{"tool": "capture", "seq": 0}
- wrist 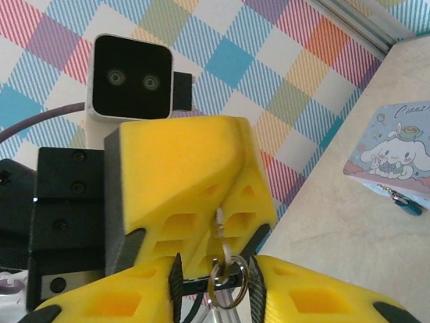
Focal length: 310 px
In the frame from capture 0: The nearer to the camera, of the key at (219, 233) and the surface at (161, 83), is the key at (219, 233).
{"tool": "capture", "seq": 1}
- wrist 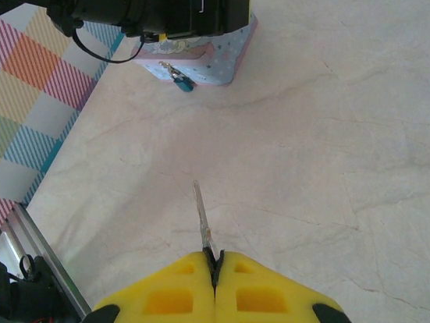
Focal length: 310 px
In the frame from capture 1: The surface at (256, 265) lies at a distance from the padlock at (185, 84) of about 17.3 inches.
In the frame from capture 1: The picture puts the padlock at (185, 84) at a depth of 19.3 inches.
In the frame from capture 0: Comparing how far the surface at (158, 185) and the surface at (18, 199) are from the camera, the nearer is the surface at (158, 185).
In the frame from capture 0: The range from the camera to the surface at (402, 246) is 16.7 inches.
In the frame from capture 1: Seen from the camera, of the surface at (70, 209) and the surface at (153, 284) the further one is the surface at (70, 209).
